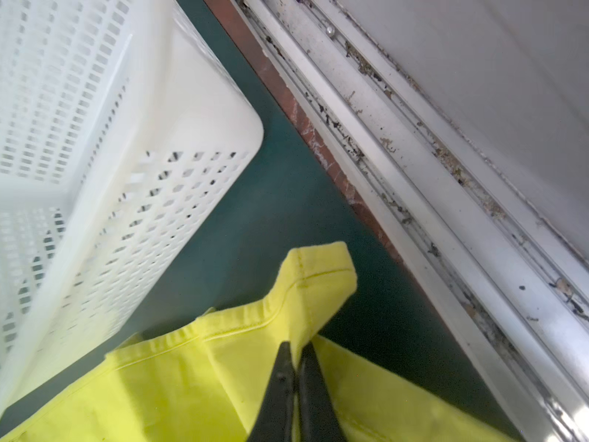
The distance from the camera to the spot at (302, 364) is 8.0 cm.
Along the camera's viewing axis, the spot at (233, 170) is 16.6 cm out.
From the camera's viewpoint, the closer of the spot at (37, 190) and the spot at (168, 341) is the spot at (168, 341).
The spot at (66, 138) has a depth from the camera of 28.7 cm.
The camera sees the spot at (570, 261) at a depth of 11.0 cm.
